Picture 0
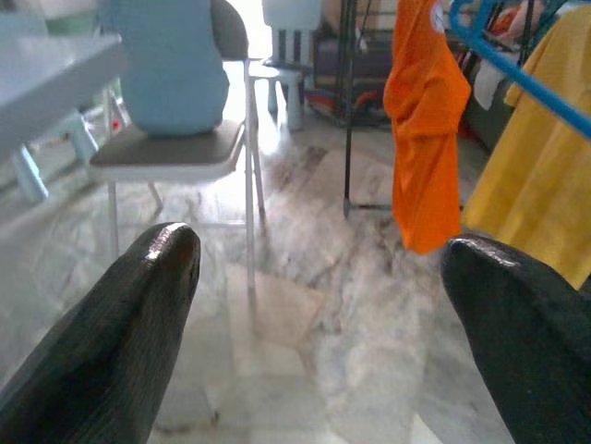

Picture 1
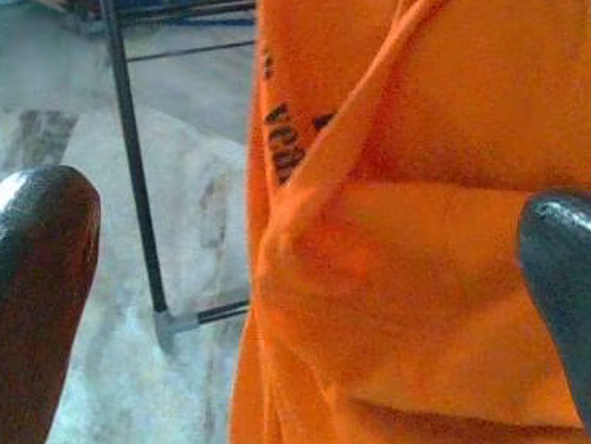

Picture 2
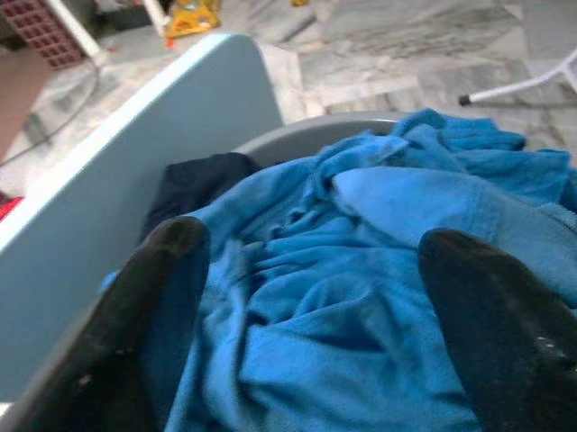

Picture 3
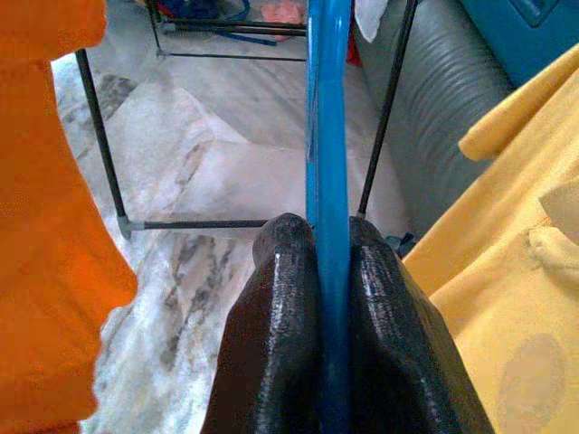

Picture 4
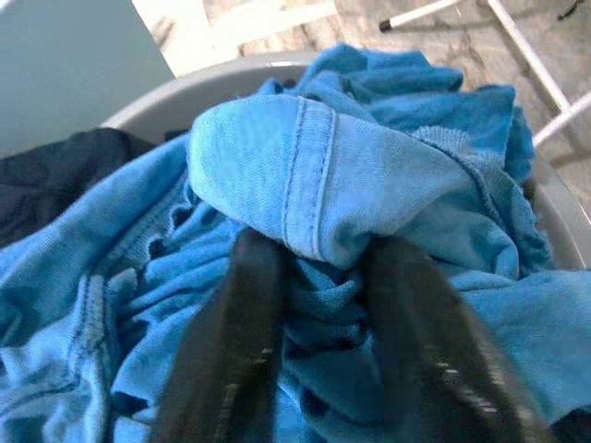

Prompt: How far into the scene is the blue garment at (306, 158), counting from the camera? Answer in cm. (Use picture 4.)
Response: 8.1

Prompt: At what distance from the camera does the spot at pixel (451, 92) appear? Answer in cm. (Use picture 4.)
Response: 17.0

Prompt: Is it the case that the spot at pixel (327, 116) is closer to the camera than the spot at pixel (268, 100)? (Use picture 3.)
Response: yes

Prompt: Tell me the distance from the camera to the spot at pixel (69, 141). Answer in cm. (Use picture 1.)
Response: 111.7

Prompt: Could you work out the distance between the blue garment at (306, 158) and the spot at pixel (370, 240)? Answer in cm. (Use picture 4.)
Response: 2.4

